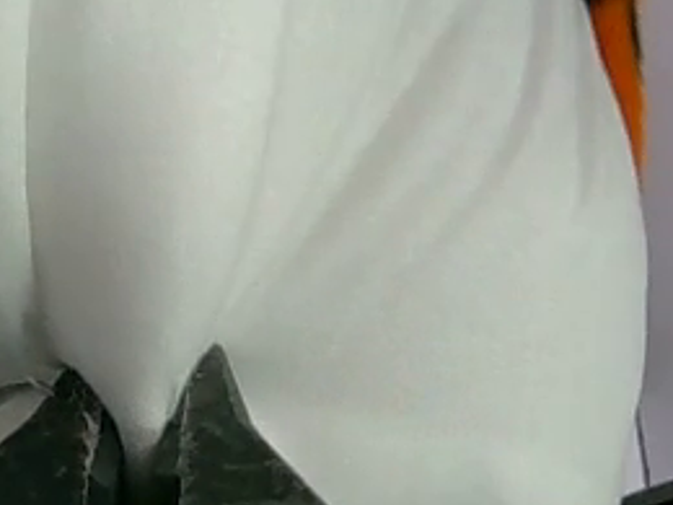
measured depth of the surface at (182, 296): 12.4 centimeters
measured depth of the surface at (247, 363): 14.1 centimeters
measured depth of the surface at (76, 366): 12.6 centimeters
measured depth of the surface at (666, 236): 79.4 centimeters
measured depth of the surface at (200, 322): 12.6 centimeters
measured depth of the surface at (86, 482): 8.8 centimeters
